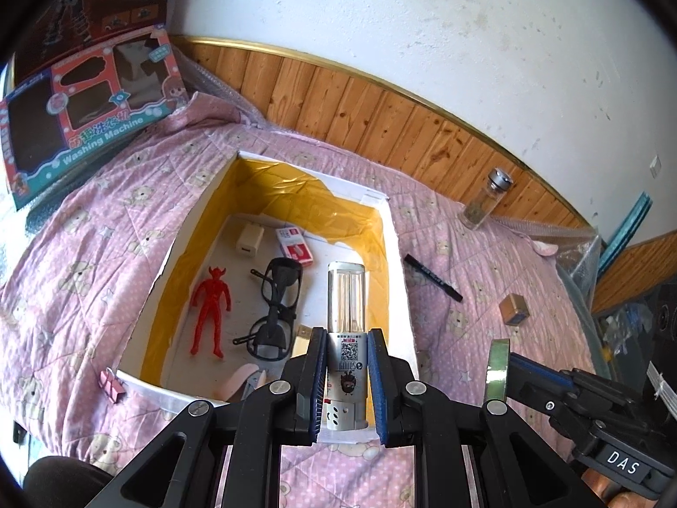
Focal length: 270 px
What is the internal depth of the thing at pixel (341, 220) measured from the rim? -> roughly 115 mm
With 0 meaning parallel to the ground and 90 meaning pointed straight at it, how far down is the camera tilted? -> roughly 43°
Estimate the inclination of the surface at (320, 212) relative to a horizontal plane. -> roughly 90°
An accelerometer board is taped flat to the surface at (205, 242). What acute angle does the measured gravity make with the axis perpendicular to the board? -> roughly 86°
